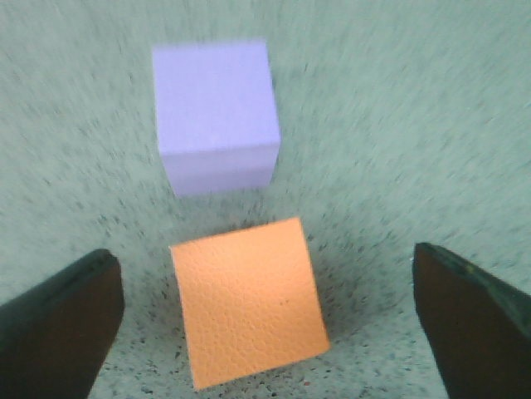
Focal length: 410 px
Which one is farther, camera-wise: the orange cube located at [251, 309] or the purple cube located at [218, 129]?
purple cube
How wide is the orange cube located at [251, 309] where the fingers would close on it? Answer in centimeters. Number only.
5.7
